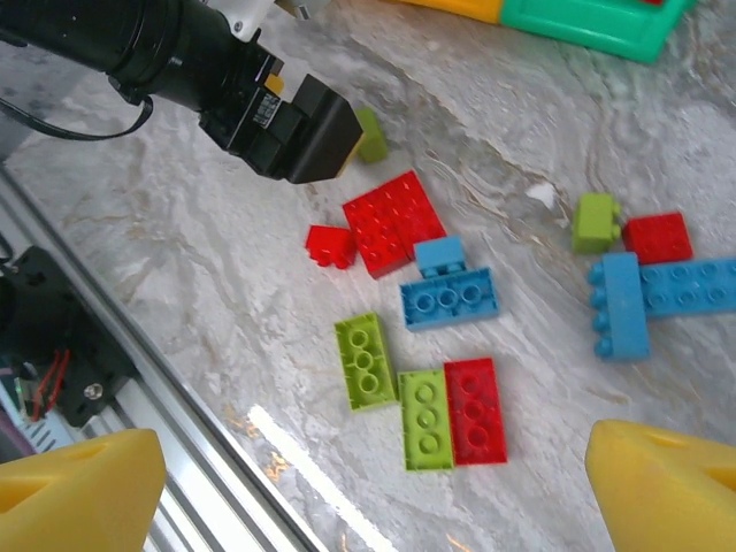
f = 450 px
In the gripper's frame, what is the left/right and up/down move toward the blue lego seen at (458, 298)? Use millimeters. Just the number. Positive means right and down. 61, 73
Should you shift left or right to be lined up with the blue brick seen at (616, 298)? right
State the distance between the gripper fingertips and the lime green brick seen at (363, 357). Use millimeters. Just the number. 223
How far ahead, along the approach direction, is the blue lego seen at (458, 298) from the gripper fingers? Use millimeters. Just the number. 203
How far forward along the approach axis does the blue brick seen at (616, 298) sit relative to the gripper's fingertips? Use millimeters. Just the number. 167
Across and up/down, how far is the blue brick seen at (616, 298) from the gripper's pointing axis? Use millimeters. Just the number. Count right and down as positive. 148, 55
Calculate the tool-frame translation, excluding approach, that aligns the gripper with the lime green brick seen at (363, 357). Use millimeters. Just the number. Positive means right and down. -4, 114
